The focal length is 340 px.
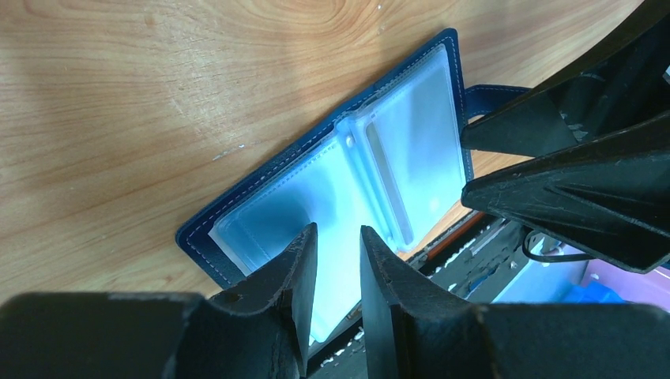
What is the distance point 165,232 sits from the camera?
0.12m

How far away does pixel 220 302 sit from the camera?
7.0 cm

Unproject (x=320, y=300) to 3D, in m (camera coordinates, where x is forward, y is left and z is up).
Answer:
(0.171, 0.010, -0.054)

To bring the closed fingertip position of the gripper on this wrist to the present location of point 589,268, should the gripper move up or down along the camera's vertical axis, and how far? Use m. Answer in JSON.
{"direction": "down", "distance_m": 0.137}

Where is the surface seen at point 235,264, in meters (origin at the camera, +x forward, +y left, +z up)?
(0.134, 0.041, -0.028)

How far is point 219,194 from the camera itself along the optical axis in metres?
0.13

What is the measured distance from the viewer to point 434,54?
0.16 m

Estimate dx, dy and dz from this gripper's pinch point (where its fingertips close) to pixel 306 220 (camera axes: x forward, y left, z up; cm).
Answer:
(0.1, 1.4, 0.5)

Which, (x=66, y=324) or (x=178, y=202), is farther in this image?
(x=178, y=202)

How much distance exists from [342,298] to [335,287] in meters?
0.01

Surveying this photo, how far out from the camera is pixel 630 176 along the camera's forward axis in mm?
127

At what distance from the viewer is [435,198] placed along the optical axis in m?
0.20

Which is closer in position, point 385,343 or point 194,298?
point 194,298

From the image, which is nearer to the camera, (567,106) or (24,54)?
(24,54)

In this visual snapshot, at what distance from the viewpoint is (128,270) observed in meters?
0.12

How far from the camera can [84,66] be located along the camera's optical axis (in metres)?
0.09

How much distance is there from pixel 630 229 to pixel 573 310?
0.15 metres

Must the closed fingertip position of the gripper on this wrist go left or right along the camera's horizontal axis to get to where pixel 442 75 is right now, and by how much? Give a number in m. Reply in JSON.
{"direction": "right", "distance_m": 0.052}

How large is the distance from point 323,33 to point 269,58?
2.5 cm

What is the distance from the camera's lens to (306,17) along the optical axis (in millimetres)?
123

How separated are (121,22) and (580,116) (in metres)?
0.20

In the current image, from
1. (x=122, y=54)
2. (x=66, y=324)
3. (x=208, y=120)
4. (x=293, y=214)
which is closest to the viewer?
(x=66, y=324)

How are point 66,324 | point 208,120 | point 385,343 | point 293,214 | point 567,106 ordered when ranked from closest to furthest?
point 66,324
point 385,343
point 208,120
point 293,214
point 567,106

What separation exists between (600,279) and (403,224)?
28.06 inches

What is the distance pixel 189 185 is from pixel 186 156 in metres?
0.01

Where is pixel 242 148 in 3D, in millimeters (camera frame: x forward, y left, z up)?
(126, 36, 17)

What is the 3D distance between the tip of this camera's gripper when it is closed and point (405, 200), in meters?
0.05
